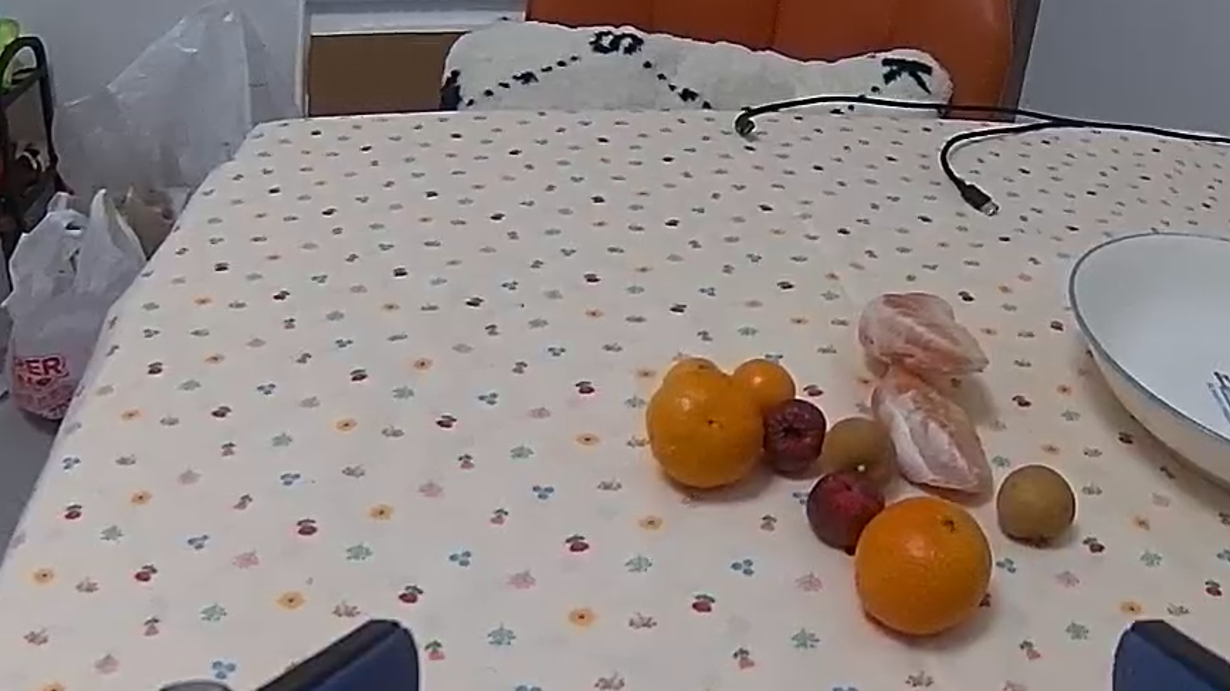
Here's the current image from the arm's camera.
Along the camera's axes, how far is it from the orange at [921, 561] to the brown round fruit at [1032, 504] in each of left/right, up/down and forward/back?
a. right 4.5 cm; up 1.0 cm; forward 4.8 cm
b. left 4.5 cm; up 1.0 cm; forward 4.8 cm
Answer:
a. right 4.5 cm; up 1.0 cm; forward 4.8 cm
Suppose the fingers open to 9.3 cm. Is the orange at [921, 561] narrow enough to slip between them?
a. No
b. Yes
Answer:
b. Yes
